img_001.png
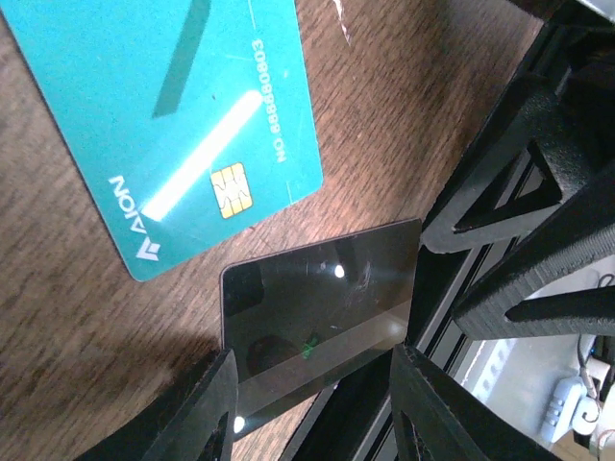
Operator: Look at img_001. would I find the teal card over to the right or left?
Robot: left
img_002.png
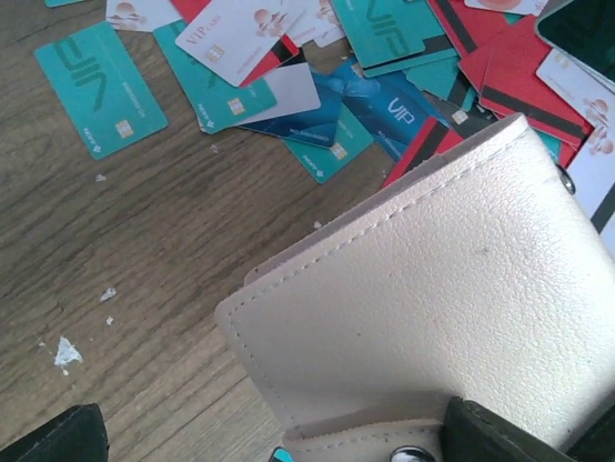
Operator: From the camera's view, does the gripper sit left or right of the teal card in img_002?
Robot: right
